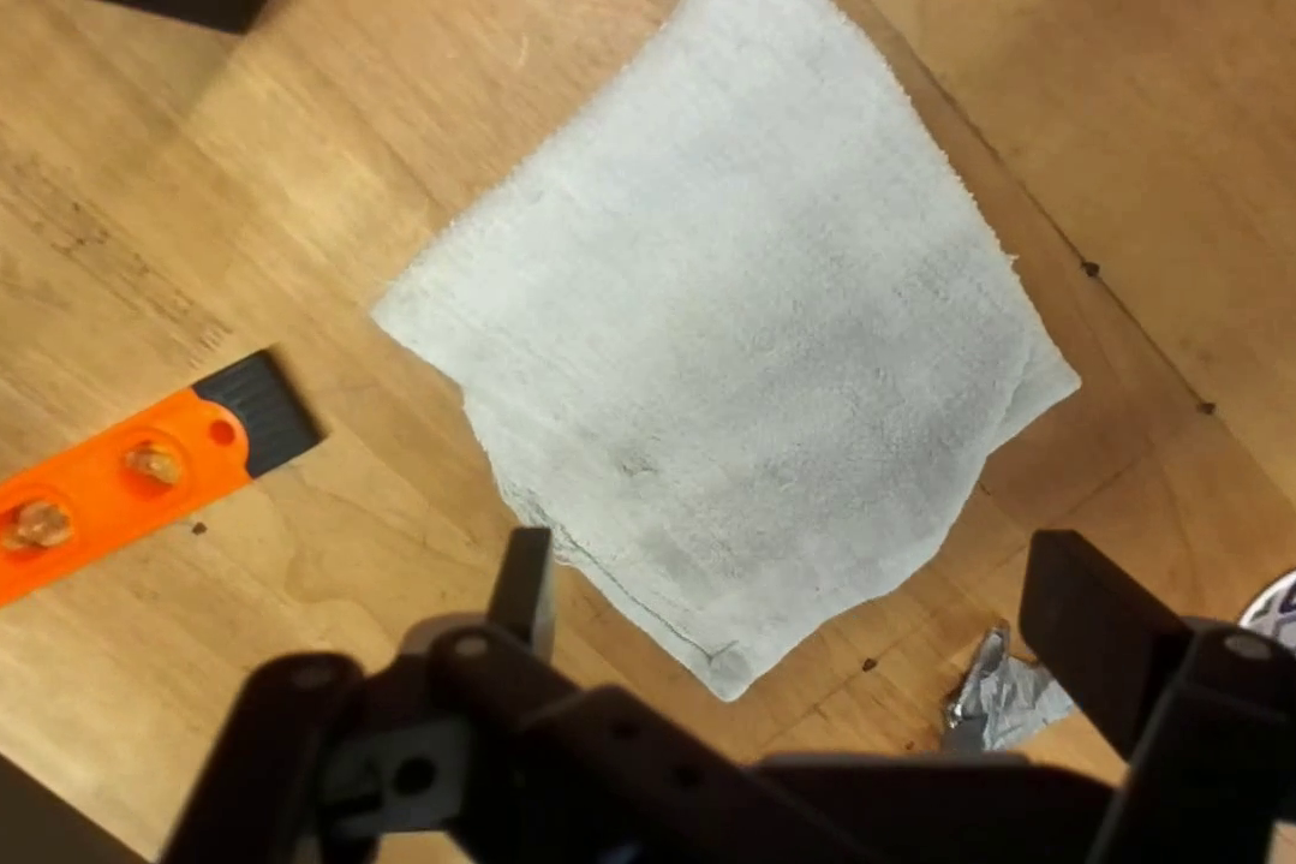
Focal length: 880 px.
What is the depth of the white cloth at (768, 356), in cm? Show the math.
True size: about 18.2 cm
Edges: (555, 135), (943, 537)
Apparent size = sqrt((943 - 555)^2 + (537 - 135)^2) = 559 px
Distance = focal length * true size / apparent size = 880 * 18.2 / 559 = 28.7 cm
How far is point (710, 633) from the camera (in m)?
0.333
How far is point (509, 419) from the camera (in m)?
0.308
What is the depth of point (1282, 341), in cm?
30.3
